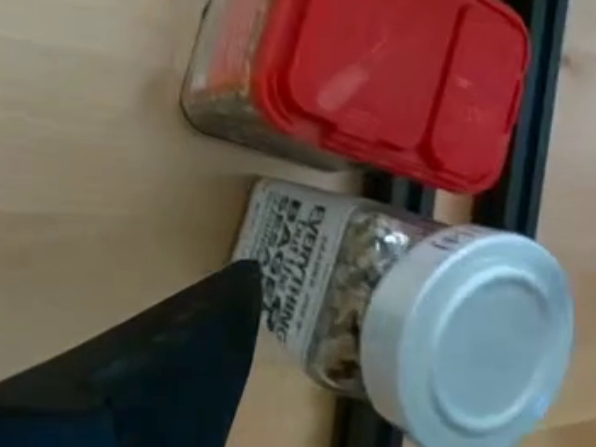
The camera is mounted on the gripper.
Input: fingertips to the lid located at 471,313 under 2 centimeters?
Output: Yes.
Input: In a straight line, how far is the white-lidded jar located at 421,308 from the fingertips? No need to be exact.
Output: About 1 centimeter.
